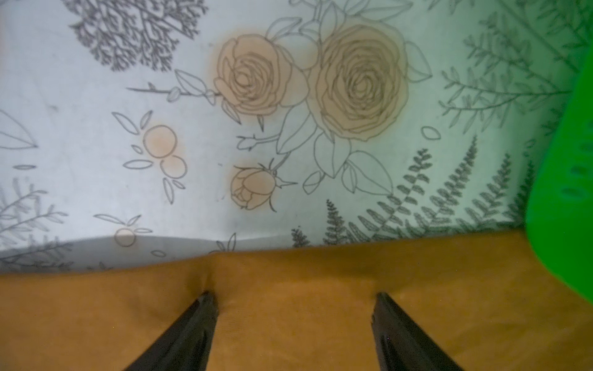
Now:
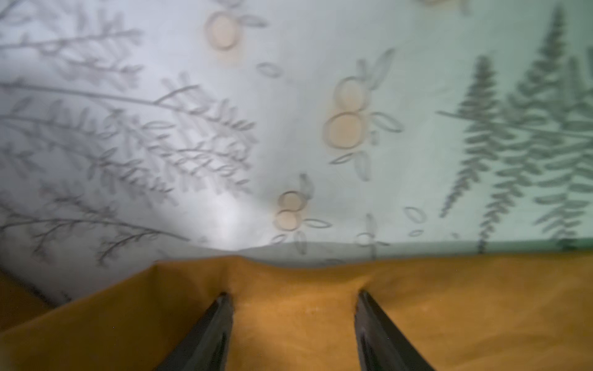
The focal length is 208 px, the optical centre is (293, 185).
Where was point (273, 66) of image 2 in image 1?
[161, 251]
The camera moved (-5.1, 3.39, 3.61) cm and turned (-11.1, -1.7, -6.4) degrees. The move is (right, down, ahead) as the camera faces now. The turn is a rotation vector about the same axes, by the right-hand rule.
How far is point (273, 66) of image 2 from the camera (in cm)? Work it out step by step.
Match in image 1: (161, 251)
Lens distortion: small, but non-square pixels can throw off triangulation
Depth ~ 5.9 cm
